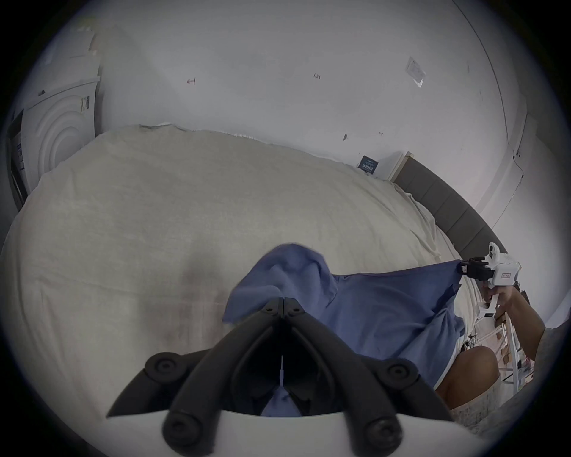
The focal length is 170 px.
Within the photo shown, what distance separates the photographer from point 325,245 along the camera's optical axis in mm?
351

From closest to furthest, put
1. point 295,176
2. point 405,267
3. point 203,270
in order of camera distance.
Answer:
1. point 203,270
2. point 405,267
3. point 295,176

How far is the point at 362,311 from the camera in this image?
0.237 meters

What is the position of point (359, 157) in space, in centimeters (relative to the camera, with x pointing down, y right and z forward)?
(-52.5, 53.7, 108.9)

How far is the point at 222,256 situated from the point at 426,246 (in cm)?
76.2

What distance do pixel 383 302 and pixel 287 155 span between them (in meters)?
0.679

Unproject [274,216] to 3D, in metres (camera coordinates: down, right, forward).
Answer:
(-0.028, -0.025, 0.360)

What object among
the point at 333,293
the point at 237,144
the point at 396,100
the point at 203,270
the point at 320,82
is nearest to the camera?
the point at 203,270

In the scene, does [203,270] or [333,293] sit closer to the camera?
[203,270]

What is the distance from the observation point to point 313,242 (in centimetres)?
34.4

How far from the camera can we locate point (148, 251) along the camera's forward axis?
0.200 meters

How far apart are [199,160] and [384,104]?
119.1 cm

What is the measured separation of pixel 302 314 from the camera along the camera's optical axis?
0.275 ft

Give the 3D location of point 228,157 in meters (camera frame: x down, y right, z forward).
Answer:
(-0.237, -0.190, 0.505)

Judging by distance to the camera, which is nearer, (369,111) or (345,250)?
(345,250)

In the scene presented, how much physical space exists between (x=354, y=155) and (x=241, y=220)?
3.534 ft

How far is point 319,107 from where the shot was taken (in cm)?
80.5

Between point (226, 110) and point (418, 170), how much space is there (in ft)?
4.417

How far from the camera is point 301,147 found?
96.8cm

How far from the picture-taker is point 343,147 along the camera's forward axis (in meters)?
1.017

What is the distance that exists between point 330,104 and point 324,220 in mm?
822

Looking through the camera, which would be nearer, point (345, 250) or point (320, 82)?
point (345, 250)

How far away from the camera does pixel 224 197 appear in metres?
0.348
